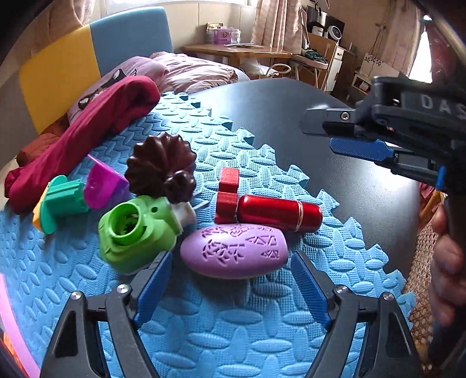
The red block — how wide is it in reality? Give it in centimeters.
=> 1.5cm
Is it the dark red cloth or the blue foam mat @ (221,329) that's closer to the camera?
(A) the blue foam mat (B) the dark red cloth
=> A
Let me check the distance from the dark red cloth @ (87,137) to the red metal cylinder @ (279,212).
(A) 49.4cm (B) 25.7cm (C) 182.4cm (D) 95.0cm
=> B
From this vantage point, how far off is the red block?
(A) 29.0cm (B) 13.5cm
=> B
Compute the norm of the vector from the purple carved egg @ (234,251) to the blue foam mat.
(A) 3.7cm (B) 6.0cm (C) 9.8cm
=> B
